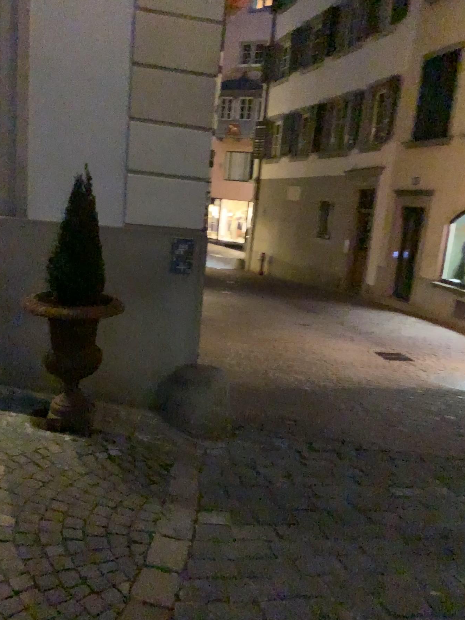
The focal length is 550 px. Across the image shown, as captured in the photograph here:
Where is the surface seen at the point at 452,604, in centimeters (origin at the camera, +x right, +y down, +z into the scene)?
(86, 115, 217)

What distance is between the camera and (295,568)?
229 cm

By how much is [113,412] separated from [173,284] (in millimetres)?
917

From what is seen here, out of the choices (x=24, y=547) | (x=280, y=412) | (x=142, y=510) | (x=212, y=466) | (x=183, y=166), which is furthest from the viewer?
(x=280, y=412)

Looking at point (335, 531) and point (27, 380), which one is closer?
point (335, 531)

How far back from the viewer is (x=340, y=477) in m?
3.29

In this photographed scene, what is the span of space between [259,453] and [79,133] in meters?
2.30

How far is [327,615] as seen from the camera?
6.63ft

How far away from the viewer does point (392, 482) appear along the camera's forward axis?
327 centimetres

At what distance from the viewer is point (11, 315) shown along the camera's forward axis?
3552mm

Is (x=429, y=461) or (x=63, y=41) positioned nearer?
(x=63, y=41)

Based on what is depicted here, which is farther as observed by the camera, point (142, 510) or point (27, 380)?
point (27, 380)

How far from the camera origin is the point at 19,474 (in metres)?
2.62

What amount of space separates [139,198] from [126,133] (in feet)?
1.33

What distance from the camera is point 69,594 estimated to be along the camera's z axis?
192cm

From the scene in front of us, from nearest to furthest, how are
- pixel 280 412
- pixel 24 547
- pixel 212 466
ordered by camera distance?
pixel 24 547, pixel 212 466, pixel 280 412

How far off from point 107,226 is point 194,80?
1066 mm

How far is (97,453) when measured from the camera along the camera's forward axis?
3000mm

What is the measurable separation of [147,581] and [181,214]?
2.25 meters

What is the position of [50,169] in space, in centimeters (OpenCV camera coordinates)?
(-112, -87, 342)

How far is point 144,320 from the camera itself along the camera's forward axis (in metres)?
3.68

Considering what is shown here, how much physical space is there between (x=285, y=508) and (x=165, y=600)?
3.22 ft

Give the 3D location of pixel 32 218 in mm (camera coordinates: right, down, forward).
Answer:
(-1246, -567, 3459)
